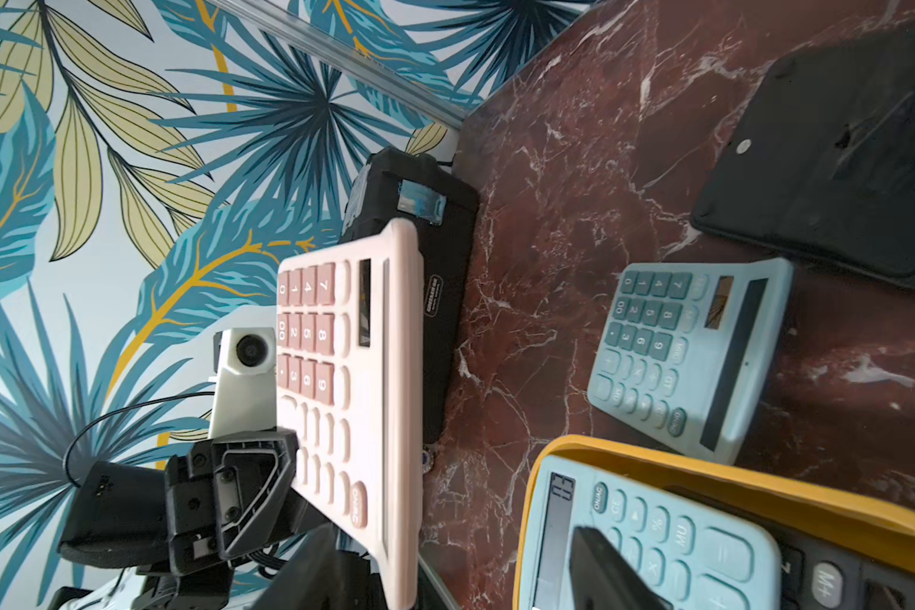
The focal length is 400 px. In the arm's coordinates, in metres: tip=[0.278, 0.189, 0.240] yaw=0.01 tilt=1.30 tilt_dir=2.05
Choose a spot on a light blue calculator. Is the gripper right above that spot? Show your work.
Light blue calculator: at (705, 558)
Spot straight below the gripper: (823, 574)
Offset right in the image ≈ -0.040 m
Offset up in the image ≈ 0.007 m
Image right, in the arm's axes = (cos(yaw), sin(yaw)) = (cos(0.01), sin(0.01)) = (1.000, 0.010)
Image up, in the arm's axes = (-sin(yaw), cos(yaw)) = (-0.010, 1.000)
Move = offset right · image right + offset up · image up = -0.040 · (1.000, 0.010) + 0.007 · (-0.010, 1.000) = (-0.040, 0.007) m
Target = tip + move = (0.278, 0.189) + (-0.040, 0.007) = (0.238, 0.196) m
Distance to move = √((-0.040)² + 0.007²) = 0.041 m
Lined up (within 0.02 m)? 0.041 ≥ 0.02, so no
